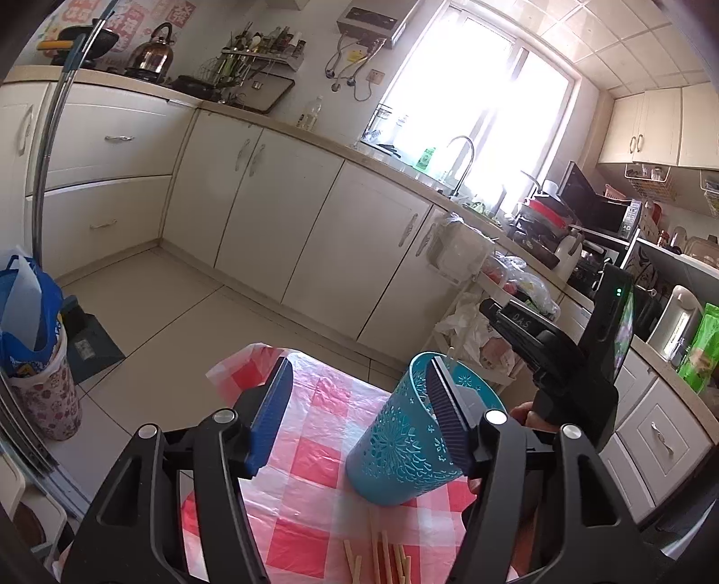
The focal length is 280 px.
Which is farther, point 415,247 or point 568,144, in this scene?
point 568,144

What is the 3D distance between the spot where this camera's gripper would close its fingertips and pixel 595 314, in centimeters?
16.3

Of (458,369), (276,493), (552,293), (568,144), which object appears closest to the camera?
(276,493)

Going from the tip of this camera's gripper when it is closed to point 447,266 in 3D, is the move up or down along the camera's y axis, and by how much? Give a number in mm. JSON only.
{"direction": "up", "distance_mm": 124}

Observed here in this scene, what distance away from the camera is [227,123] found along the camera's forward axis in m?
0.92

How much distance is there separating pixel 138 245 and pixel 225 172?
1.852ft

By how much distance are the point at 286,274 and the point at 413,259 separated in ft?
1.74

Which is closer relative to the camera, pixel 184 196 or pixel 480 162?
pixel 184 196

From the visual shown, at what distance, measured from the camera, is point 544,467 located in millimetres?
60

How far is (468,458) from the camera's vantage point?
0.224ft

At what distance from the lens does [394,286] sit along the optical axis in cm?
111.0

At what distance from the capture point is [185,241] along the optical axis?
1.14 metres

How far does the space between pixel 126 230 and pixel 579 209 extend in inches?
91.22

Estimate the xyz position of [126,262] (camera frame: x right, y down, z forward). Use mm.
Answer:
(-1057, -134, 930)

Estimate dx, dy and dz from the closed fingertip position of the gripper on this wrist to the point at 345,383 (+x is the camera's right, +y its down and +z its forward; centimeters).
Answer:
(-1.8, 10.9, 28.8)

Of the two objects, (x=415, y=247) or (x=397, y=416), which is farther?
(x=415, y=247)

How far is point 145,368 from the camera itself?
2.092 feet

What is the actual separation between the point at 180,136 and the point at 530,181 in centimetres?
191.9

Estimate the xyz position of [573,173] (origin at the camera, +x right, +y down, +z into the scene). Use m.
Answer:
(1.181, -0.647, 1.062)

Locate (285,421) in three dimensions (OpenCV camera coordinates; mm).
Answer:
(-89, 158, 305)

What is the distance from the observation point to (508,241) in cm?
97.5

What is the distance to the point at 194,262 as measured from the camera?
1173mm

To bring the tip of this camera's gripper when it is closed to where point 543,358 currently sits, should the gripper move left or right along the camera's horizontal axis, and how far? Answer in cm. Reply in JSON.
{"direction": "right", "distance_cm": 11.7}

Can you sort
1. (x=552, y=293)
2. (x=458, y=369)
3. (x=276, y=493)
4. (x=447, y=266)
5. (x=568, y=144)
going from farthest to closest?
1. (x=568, y=144)
2. (x=552, y=293)
3. (x=447, y=266)
4. (x=458, y=369)
5. (x=276, y=493)

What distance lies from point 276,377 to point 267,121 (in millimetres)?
1127

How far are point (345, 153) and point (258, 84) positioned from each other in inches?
33.74

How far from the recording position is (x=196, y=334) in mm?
877
